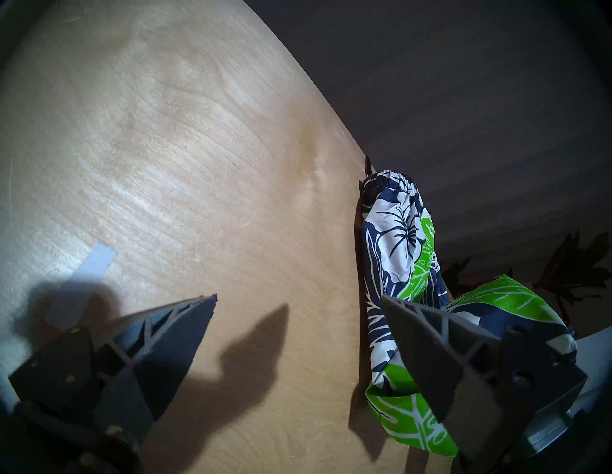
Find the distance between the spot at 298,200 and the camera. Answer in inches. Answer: About 8.9 in.
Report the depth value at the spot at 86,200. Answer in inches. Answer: About 3.9 in.
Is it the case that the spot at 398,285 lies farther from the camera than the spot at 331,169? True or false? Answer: False.
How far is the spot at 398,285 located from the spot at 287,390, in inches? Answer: About 6.3 in.
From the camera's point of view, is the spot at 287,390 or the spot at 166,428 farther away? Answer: The spot at 287,390.
